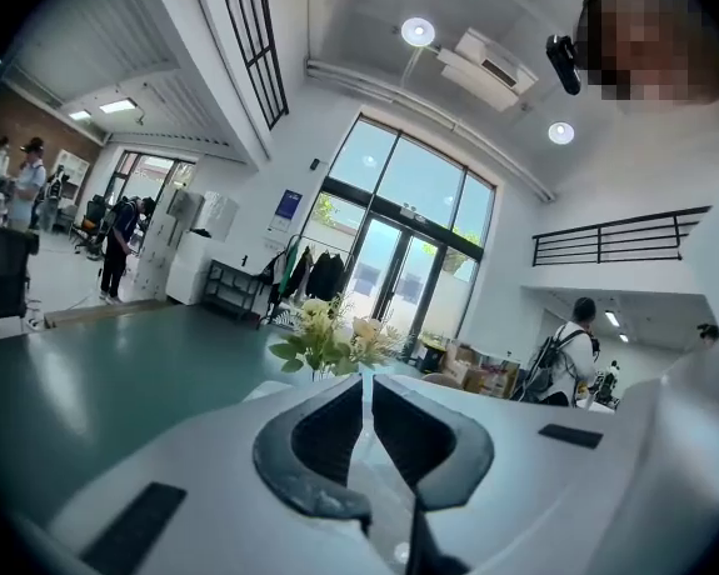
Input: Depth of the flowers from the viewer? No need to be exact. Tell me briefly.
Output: 0.3m from the camera.
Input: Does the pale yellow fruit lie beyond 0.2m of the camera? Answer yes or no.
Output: I can't find the pale yellow fruit in this picture.
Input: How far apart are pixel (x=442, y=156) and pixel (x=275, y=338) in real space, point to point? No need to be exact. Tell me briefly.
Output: About 4.8m apart.
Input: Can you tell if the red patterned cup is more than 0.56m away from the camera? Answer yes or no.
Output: The camera can't see the red patterned cup from here.
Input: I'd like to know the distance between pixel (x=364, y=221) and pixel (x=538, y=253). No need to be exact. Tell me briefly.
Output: 4.1m or so.
